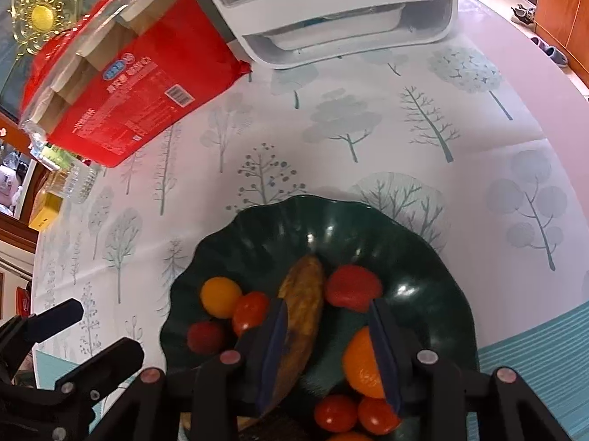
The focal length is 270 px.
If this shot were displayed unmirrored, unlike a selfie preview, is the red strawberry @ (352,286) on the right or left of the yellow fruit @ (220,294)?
right
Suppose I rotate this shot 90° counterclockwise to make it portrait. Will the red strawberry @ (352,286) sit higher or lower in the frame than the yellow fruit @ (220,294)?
higher
